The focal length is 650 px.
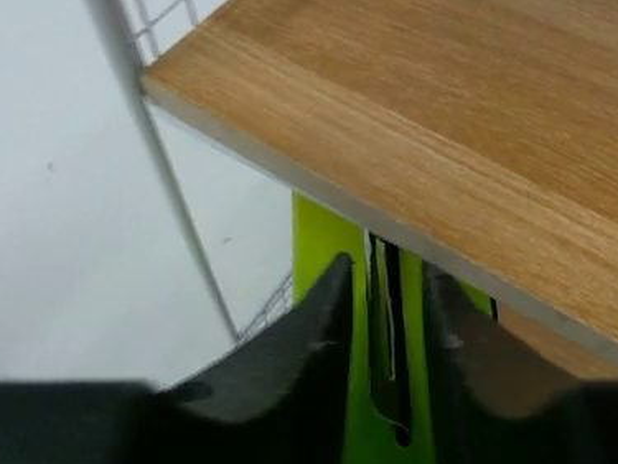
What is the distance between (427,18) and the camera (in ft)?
0.468

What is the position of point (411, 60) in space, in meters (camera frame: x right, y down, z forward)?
(0.022, -0.037, 0.136)

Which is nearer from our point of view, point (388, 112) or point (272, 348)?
point (272, 348)

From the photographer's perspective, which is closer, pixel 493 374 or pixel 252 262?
pixel 493 374

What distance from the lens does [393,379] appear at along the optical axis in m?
0.155

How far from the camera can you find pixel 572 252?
112mm

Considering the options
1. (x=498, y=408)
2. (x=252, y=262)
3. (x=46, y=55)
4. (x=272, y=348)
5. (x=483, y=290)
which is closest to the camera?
(x=498, y=408)

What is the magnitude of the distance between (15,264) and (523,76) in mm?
350

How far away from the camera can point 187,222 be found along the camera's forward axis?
19.5cm

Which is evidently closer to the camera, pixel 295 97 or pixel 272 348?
pixel 272 348

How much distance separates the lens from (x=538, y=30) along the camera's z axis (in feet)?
0.456

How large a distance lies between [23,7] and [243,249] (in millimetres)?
279

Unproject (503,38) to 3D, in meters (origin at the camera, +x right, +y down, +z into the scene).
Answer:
(0.044, -0.044, 0.138)

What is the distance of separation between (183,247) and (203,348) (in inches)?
2.56

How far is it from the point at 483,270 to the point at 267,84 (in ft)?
0.194

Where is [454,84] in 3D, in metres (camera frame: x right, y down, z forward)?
(0.031, -0.031, 0.132)

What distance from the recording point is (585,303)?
0.350ft

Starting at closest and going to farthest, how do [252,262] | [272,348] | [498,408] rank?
1. [498,408]
2. [272,348]
3. [252,262]

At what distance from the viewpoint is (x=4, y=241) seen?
1.348 ft

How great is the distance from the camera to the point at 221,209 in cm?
41.3

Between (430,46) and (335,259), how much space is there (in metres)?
0.052

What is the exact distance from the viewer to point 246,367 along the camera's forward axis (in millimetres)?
89
